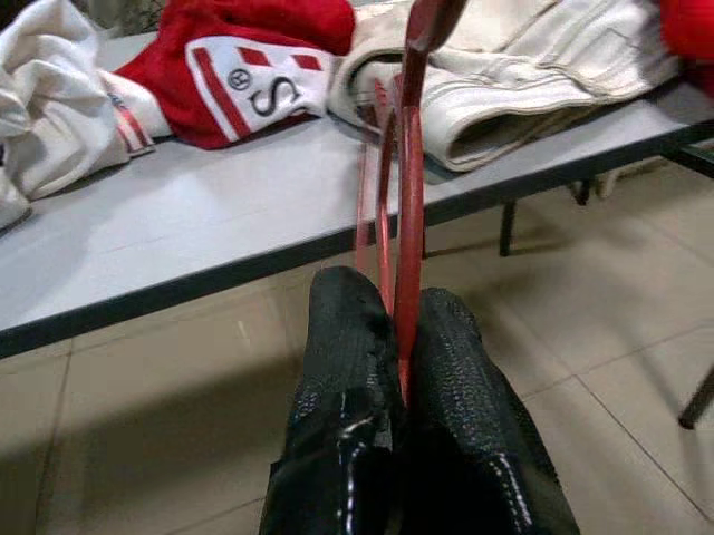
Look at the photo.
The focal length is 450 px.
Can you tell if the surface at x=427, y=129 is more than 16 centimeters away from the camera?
yes

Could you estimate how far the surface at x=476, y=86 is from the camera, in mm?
252 millimeters

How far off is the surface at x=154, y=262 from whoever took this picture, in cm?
22.9 centimeters

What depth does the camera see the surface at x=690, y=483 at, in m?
0.781 meters

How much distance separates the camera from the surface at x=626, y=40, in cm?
33.3 centimeters

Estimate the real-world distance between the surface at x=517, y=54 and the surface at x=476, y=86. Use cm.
13.7 centimeters

